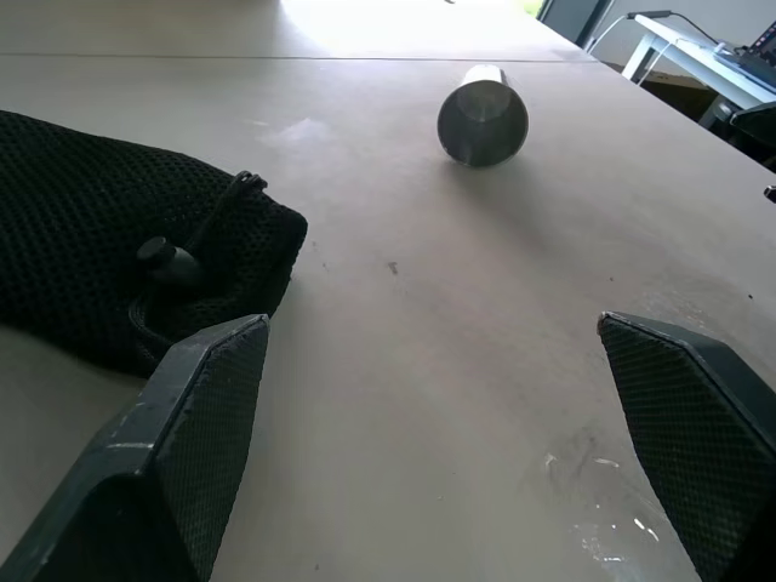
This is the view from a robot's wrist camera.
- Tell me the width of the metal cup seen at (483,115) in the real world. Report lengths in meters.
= 0.06
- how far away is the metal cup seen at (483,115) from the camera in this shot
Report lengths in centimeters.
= 31
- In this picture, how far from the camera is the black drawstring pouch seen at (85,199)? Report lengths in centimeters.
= 15
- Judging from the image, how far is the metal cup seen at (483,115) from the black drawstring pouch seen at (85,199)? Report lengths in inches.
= 9
